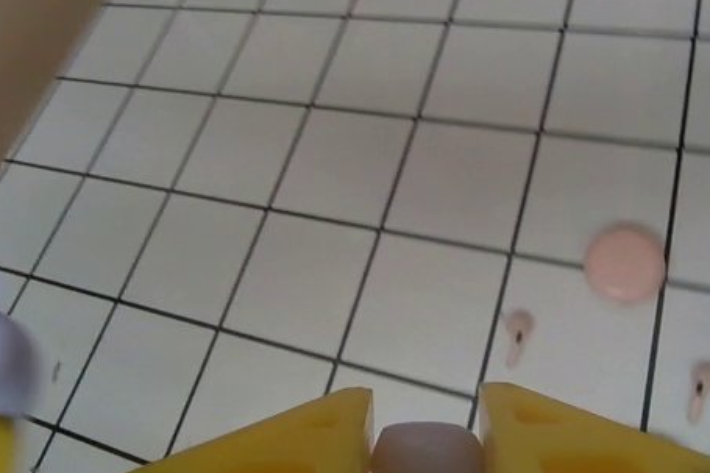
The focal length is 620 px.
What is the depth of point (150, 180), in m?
0.543
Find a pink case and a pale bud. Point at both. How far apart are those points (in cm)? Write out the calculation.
Pink case: pixel (624, 263), depth ≈ 38.9 cm
Pale bud: pixel (425, 462), depth ≈ 9.0 cm
Offset in the image plane ≈ 13.2 cm
Depth offset = 38.9 − 9.0 = 29.9 cm
Distance = √(offset in the image plane² + depth offset²) = √(13.2² + 29.9²) = 32.7 cm
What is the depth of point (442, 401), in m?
0.394
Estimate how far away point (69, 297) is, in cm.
50.6
